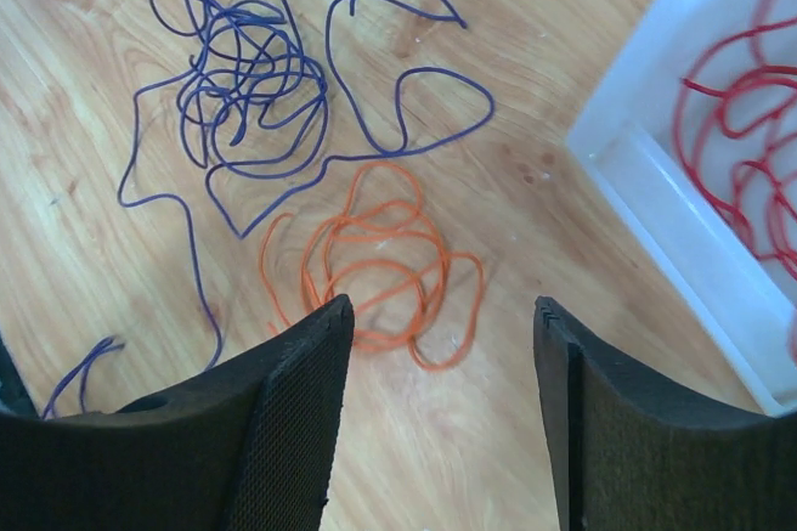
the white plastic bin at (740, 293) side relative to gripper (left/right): right
